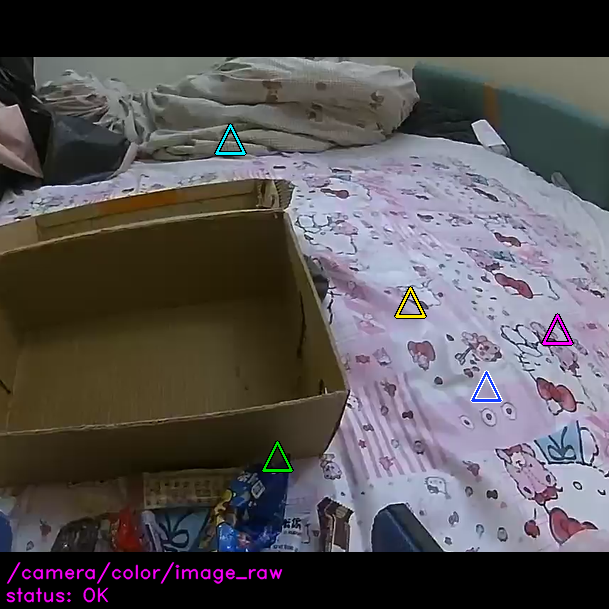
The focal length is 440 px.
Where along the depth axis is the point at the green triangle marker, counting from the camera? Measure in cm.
About 31.1cm
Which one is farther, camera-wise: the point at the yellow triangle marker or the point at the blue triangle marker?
The point at the yellow triangle marker
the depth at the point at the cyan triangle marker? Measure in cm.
About 101.7cm
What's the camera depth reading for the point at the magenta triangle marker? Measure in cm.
About 45.6cm
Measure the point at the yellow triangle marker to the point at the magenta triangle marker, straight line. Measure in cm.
About 18.5cm
